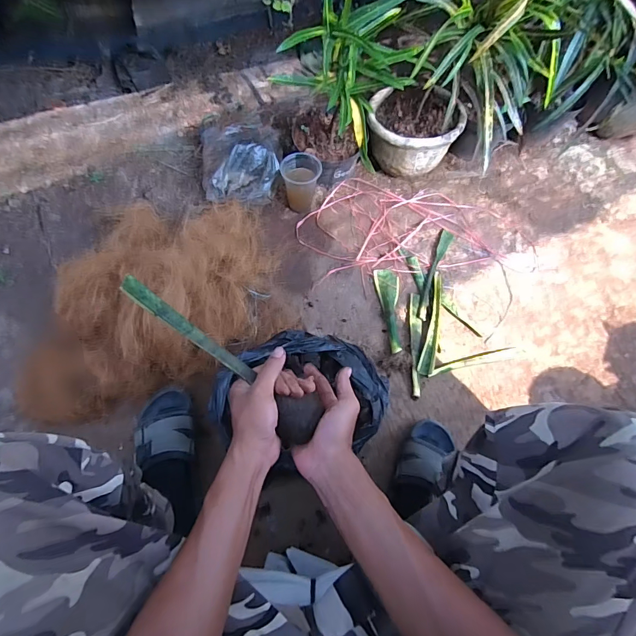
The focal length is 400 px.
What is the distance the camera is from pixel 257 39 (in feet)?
3.77

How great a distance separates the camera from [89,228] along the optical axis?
0.88 m

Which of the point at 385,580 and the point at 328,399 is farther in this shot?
the point at 328,399

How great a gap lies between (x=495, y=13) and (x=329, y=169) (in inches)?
15.66

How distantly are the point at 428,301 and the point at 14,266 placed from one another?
903mm

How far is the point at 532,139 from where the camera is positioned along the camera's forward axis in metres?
1.07

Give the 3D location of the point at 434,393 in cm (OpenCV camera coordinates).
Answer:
(23.5, 15.4, 82.6)

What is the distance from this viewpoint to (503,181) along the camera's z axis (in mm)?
1044

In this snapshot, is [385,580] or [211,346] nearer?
[385,580]

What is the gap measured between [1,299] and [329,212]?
742 millimetres

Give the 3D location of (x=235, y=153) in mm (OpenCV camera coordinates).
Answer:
(-189, -373, 890)

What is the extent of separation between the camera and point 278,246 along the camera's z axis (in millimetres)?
918

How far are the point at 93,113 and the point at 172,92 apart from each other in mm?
212

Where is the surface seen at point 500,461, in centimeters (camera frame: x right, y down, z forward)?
(19.0, 15.0, 42.8)

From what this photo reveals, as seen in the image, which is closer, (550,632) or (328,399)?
(550,632)

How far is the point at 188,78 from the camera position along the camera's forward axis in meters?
1.06

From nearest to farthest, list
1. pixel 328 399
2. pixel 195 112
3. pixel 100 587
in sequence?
pixel 100 587, pixel 328 399, pixel 195 112

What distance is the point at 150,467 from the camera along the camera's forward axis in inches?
25.97

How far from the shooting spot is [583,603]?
334 mm

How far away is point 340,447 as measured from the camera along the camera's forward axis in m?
0.42

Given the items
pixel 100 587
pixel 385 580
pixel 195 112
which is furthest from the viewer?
pixel 195 112

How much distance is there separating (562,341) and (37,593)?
967 mm

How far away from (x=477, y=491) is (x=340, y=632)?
203 millimetres
